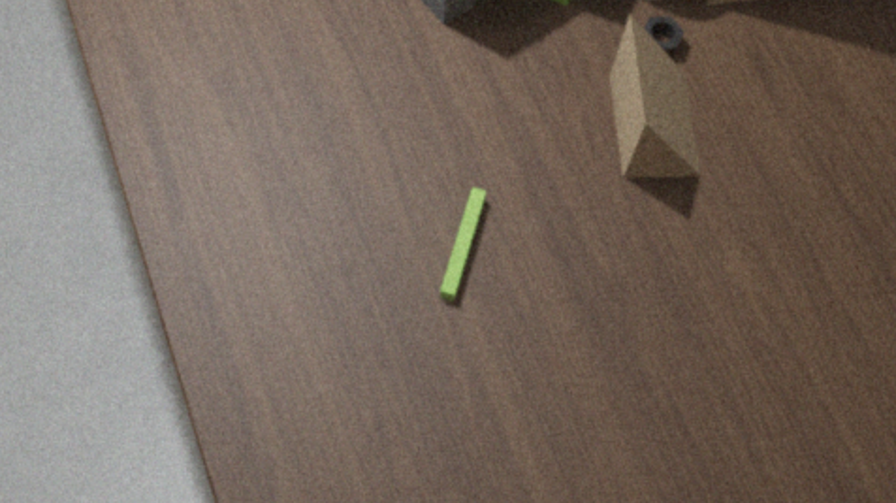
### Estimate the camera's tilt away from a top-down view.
25°

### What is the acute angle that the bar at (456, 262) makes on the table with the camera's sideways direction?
74°

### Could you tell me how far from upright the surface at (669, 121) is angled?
36°

